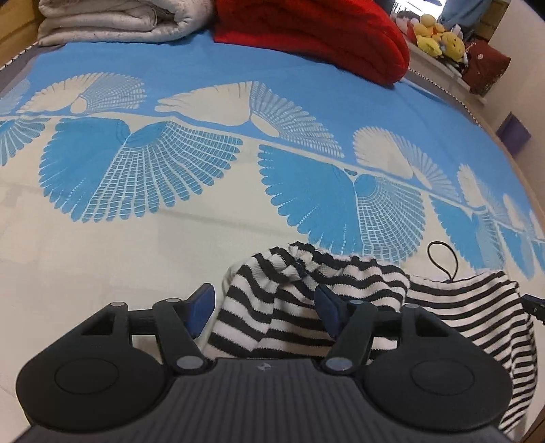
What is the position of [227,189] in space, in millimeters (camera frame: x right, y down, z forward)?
(-41, -40, 262)

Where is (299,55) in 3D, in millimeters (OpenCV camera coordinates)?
(88, -461, 562)

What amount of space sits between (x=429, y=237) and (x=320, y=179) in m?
0.18

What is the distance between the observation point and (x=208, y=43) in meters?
0.48

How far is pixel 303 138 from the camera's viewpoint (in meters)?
0.35

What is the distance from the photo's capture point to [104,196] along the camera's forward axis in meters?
0.22

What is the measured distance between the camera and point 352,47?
524 mm

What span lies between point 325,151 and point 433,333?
12.25 inches

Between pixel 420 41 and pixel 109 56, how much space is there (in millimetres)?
1362

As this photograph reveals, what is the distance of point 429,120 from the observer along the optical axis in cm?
59.3

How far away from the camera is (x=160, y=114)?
0.977 feet

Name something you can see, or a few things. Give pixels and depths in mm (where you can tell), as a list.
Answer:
- black-and-white striped garment [459,306]
- purple box [514,136]
- folded white quilt [119,20]
- red knitted blanket [313,37]: 515 mm

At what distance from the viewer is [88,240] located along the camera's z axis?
192 mm

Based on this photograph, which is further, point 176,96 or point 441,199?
point 441,199

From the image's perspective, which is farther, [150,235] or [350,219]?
[350,219]

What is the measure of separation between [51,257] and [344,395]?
9.87 inches

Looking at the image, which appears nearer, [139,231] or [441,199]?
[139,231]

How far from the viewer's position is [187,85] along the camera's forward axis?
0.35 meters
